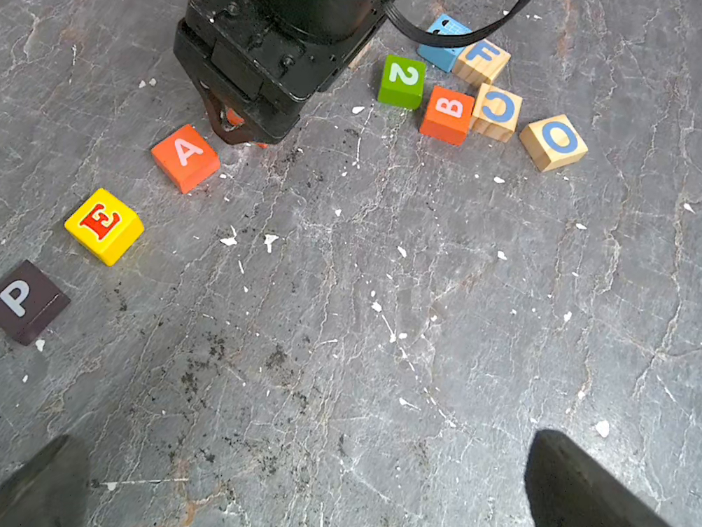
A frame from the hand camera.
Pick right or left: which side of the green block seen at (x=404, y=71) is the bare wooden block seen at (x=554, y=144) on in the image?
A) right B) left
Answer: A
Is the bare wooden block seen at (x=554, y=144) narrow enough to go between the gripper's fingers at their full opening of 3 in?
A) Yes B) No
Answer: A
